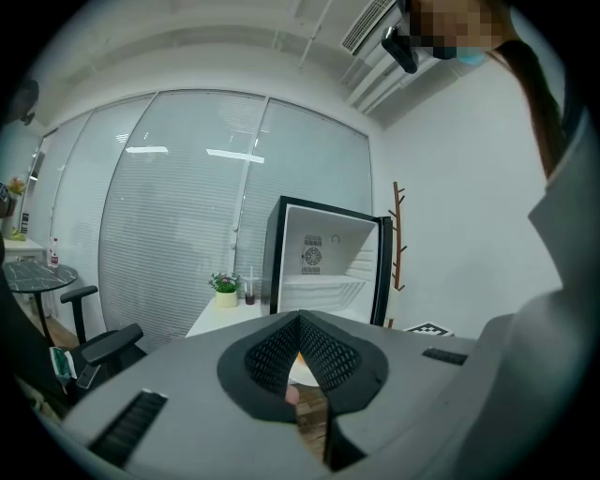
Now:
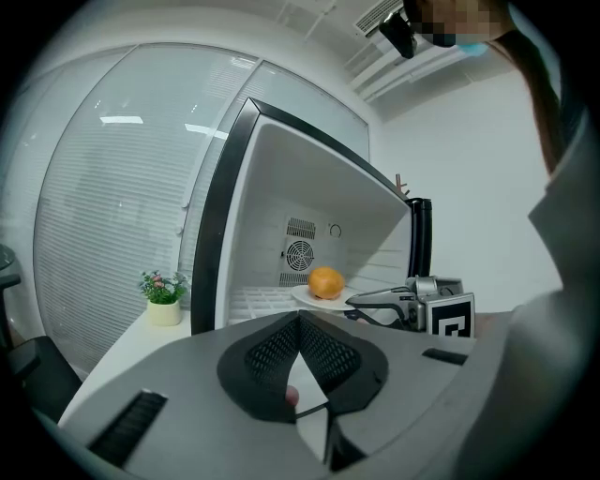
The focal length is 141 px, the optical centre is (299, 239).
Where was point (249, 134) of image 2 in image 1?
[285, 215]
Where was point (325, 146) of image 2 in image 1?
[315, 209]
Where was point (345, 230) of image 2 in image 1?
[342, 238]
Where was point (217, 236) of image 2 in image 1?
[280, 252]
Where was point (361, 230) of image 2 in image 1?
[351, 238]
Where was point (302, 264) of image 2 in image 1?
[314, 261]
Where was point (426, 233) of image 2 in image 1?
[387, 239]
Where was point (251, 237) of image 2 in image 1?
[285, 248]
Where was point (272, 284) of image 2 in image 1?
[297, 274]
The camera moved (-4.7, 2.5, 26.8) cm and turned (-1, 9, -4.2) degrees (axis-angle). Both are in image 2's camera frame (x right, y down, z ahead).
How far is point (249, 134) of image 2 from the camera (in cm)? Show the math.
Same point in image 1: (285, 215)
Lens distortion: too large to triangulate
Depth ≈ 12.1 cm
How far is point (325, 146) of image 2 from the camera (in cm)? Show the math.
Same point in image 1: (315, 209)
Lens distortion: too large to triangulate
Depth ≈ 16.7 cm
